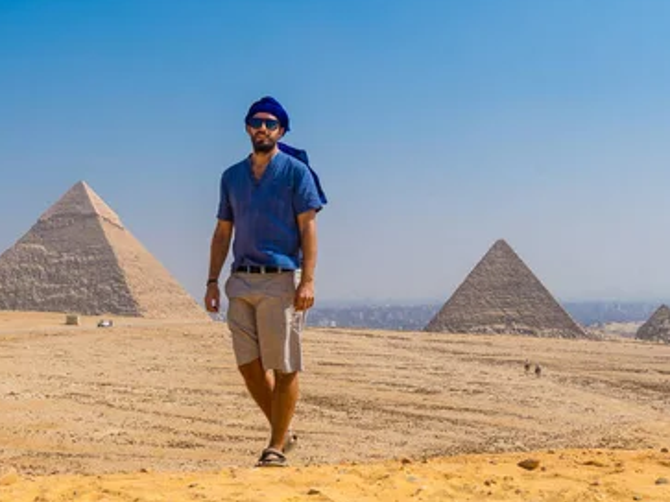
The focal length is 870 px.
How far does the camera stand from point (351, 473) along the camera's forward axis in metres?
4.83

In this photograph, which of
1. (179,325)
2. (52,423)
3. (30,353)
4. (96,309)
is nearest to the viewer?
(52,423)

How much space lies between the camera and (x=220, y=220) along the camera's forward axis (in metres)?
5.49

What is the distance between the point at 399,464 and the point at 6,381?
8.26m

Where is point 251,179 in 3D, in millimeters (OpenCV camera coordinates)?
(-509, -434, 5302)

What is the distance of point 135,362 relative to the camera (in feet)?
50.3

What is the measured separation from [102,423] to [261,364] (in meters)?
4.29

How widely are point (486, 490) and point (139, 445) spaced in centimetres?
435

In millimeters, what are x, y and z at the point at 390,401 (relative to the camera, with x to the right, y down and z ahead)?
(779, 2136, 12469)

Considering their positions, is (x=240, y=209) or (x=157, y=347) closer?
(x=240, y=209)

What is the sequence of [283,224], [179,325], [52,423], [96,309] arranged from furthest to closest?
1. [96,309]
2. [179,325]
3. [52,423]
4. [283,224]

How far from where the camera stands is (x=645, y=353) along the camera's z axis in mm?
26636

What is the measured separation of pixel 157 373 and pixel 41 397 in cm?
344

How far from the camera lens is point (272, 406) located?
5423 mm

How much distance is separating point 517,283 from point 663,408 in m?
24.5

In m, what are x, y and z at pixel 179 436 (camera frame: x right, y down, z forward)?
(-1.54, 1.84, 8.60)

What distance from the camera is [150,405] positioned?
1060 centimetres

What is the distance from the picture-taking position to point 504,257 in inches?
1551

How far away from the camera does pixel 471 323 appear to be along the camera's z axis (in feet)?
122

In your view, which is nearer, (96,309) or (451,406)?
(451,406)

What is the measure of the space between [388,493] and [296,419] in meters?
6.07

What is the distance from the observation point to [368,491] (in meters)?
4.35
